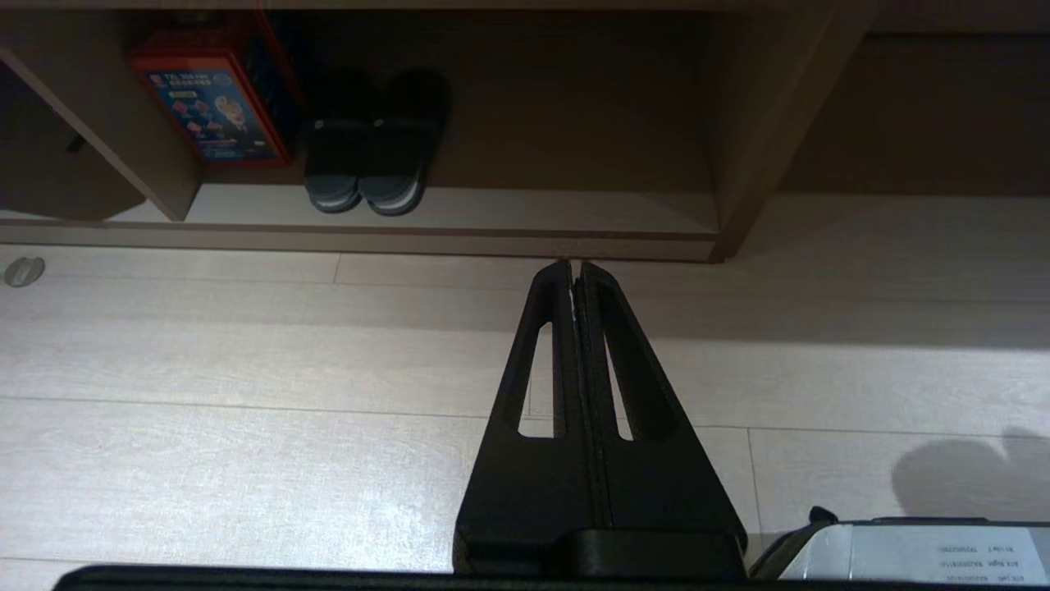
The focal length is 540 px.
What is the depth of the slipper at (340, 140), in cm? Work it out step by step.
Real span ≈ 9.4 cm
Opposite edges: (307, 136), (368, 145)
Apparent span = √((368 - 307)² + (145 - 136)²) = 62 px
Depth = focal length × real span / apparent span = 540 × 9.4 / 62 = 81.9 cm
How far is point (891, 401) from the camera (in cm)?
70.8
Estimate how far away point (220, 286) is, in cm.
81.2
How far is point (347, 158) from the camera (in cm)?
78.3
